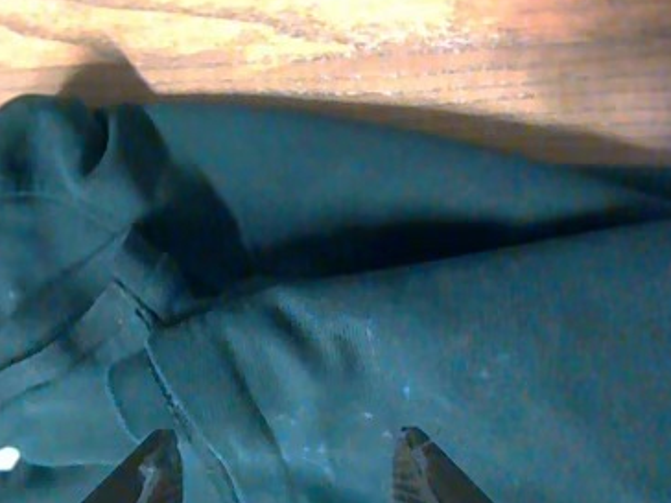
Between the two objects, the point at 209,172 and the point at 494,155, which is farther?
the point at 209,172

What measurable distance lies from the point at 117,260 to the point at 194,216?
0.035m

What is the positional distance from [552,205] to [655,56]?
0.174 ft

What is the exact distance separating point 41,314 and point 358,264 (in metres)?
0.136

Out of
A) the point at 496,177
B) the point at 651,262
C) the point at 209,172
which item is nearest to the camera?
the point at 651,262

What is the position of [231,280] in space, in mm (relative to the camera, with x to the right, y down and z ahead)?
(-41, 12, 234)

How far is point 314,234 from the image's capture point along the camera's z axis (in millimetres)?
225

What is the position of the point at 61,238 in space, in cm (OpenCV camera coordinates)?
(-11.6, -0.5, 24.4)

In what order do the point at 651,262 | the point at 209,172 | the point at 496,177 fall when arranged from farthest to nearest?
the point at 209,172
the point at 496,177
the point at 651,262

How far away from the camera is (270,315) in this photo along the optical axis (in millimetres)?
209

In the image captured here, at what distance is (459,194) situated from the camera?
20.6 centimetres

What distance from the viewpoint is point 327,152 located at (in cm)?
21.9

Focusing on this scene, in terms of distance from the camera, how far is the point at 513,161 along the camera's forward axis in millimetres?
201

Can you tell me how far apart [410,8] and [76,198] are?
0.490 feet

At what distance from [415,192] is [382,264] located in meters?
0.029

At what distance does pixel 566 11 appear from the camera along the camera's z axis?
0.195 metres

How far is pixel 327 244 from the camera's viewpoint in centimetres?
22.4

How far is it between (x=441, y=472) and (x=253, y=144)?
0.170 m

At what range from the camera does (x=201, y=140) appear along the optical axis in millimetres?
235

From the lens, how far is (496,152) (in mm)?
205

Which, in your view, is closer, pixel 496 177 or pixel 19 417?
pixel 496 177

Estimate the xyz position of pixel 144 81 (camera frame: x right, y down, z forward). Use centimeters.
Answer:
(-8.0, -7.1, 24.6)

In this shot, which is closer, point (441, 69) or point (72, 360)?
point (441, 69)
